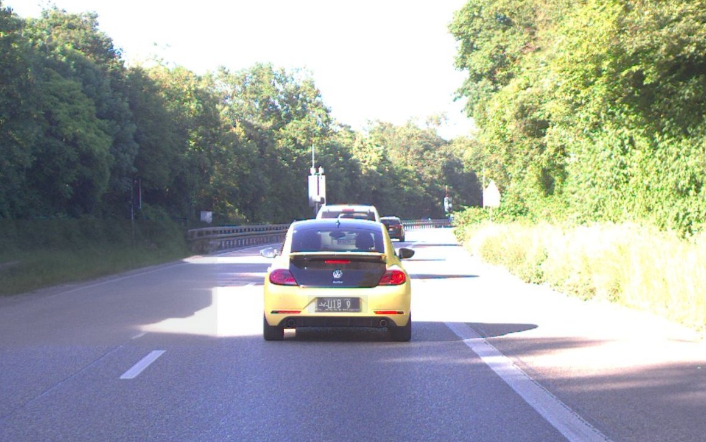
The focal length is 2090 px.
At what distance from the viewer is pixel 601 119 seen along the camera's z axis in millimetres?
59297

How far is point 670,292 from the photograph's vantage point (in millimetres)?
32218

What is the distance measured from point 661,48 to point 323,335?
68.6 feet

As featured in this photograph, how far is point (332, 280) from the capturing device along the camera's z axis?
2347 centimetres

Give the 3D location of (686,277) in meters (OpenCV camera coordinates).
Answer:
(4.97, 0.84, 31.15)

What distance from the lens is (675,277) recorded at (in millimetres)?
31789

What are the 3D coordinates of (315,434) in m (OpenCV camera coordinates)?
(-0.25, 1.45, 14.31)

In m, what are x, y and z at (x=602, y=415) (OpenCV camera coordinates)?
(1.91, 1.48, 15.99)

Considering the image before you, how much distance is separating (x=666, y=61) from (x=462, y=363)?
908 inches

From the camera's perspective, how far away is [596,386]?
18.5 meters

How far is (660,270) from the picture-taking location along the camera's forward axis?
33337 millimetres

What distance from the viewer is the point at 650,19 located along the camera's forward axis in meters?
39.1

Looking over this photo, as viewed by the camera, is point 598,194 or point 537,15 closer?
point 598,194

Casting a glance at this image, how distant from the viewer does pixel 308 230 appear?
79.6ft

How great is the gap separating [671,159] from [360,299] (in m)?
27.0

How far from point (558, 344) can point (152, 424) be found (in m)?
10.2

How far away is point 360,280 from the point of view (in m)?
23.5

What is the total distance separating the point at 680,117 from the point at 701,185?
2783 millimetres

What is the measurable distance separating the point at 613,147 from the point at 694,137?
47.0 ft
